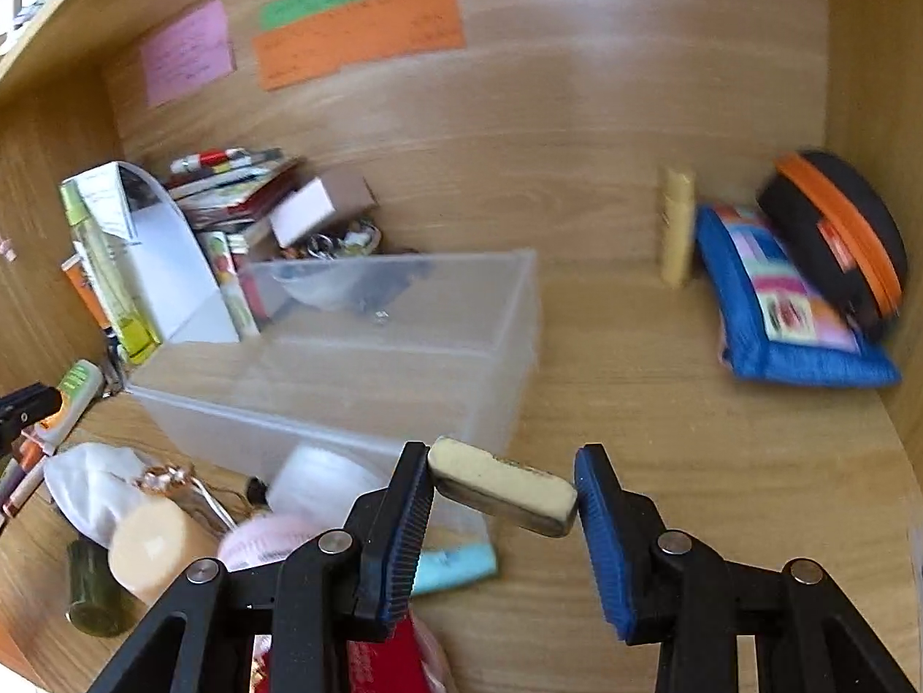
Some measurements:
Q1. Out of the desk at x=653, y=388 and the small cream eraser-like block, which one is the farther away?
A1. the desk

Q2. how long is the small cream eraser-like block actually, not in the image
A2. approximately 1.5 inches

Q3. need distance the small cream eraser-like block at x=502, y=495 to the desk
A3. approximately 8.1 inches

